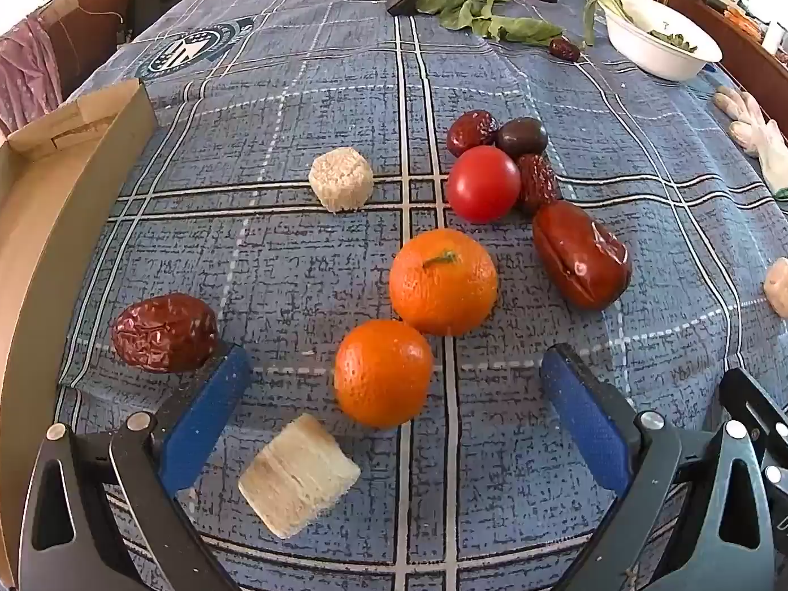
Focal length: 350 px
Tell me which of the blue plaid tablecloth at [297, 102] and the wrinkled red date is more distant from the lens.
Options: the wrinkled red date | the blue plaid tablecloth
the blue plaid tablecloth
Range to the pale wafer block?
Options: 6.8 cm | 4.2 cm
6.8 cm
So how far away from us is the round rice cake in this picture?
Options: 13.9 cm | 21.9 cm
13.9 cm
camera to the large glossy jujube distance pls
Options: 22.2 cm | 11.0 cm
11.0 cm
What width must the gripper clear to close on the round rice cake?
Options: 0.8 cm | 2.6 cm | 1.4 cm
2.6 cm
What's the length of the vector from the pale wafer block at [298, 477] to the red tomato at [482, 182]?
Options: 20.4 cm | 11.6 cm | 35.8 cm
11.6 cm
